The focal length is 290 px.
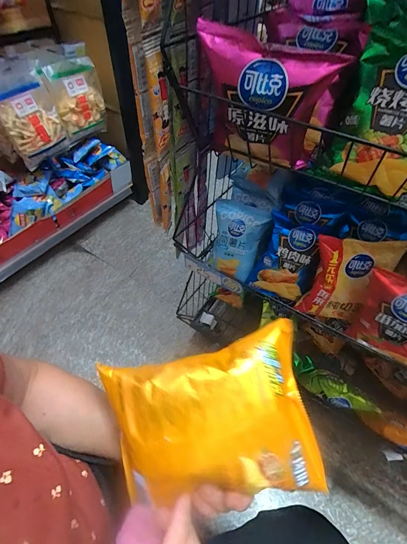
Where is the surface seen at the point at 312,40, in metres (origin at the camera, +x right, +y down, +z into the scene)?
(0.161, -0.341, 0.422)

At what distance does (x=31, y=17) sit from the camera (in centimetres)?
100.9

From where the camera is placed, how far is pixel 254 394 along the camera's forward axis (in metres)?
0.256

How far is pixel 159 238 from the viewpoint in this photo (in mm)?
1298

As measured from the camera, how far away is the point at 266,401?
0.256 meters

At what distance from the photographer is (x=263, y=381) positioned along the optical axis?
26.1cm

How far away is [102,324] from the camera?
3.386 ft

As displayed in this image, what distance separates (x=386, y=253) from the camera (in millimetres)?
526

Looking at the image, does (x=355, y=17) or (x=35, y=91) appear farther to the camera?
(x=35, y=91)

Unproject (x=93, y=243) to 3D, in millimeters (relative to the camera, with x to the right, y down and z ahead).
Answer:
(-486, -126, 1270)

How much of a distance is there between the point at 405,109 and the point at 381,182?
0.087 metres

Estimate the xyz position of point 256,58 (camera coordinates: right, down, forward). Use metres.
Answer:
(0.058, -0.234, 0.315)

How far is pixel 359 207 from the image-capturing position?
2.039 ft

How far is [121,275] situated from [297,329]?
2.298 feet

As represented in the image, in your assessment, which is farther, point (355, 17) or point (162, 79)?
point (355, 17)

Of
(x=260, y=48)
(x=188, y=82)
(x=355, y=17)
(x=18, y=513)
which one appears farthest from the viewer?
(x=355, y=17)

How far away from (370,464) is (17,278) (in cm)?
133.5

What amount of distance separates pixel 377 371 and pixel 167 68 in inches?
34.77

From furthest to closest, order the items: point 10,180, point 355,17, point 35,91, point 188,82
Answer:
point 10,180 → point 35,91 → point 355,17 → point 188,82

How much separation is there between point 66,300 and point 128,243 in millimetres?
358

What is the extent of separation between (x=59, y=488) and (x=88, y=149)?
3.960 ft

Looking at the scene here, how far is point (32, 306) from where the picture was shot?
104.7cm

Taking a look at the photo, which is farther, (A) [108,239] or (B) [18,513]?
(A) [108,239]
